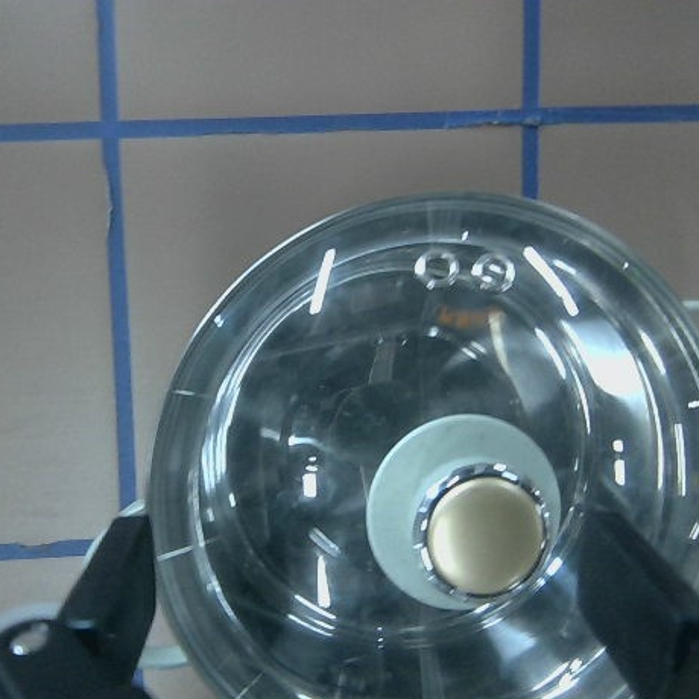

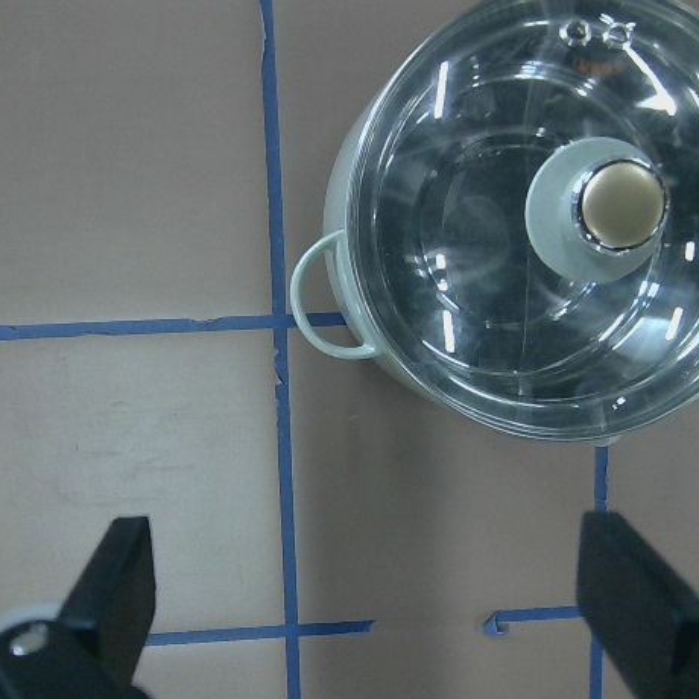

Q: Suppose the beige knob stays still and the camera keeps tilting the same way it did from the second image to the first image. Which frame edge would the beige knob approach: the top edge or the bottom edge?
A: the bottom edge
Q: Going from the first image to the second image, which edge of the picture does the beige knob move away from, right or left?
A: left
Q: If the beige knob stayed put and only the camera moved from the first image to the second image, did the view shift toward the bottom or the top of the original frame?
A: the bottom
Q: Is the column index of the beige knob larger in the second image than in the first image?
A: yes
